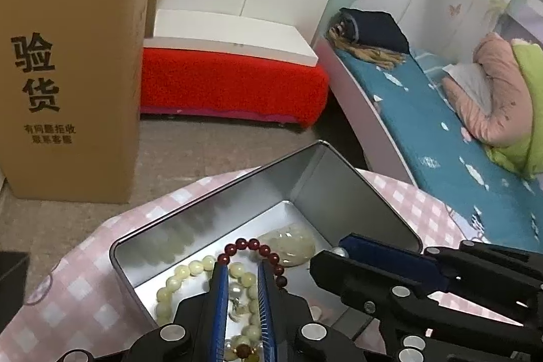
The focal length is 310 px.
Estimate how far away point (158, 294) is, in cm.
17.2
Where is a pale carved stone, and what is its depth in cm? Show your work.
Position in the image: (290, 247)
Opposite edges: (281, 227), (298, 265)
Span in pixels = sqrt((298 - 281)**2 + (265 - 227)**2) = 42 px
Physical span ~ 3.0 cm
Depth = focal length * physical span / span in pixels = 310 * 3.0 / 42 = 22.1 cm
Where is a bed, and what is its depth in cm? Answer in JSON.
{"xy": [472, 166], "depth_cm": 94.4}
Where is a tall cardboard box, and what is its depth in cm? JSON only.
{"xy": [53, 65], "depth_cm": 56.3}
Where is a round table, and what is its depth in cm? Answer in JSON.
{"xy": [83, 297], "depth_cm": 16.4}
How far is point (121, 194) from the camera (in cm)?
97.6
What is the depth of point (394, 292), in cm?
9.8
